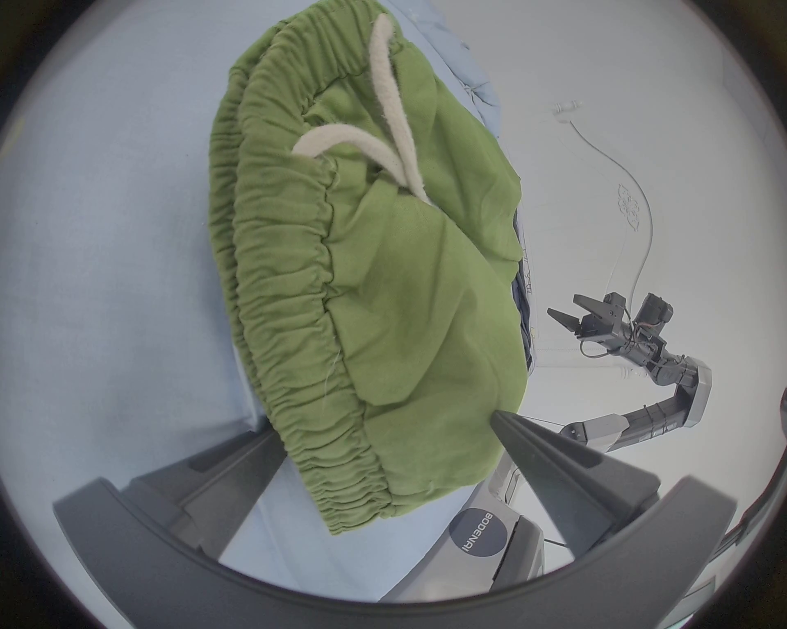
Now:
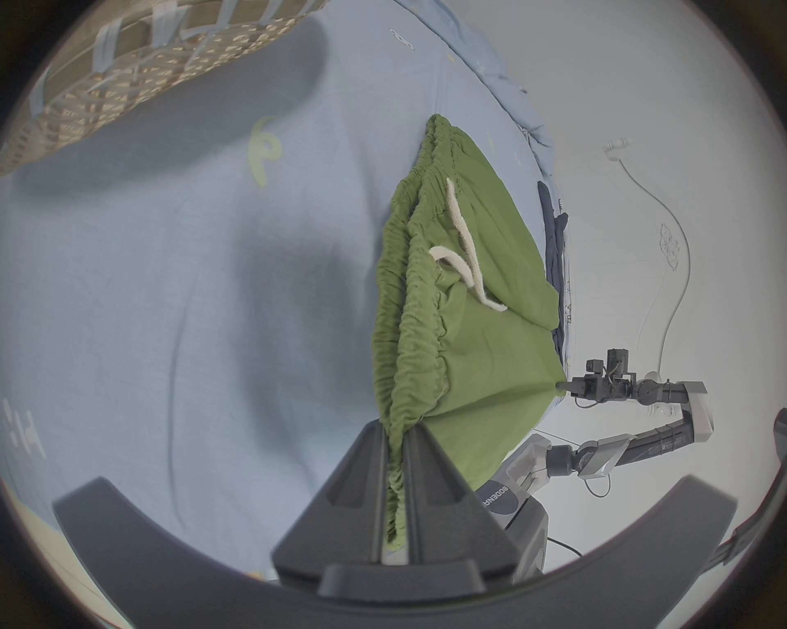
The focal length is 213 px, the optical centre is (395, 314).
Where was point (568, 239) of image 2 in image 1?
[519, 205]
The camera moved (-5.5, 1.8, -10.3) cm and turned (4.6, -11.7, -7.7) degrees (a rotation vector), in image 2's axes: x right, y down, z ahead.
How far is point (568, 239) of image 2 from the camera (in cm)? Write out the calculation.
Same point in image 1: (519, 205)
Lens distortion: too large to triangulate
Depth by eye ≈ 85.8 cm
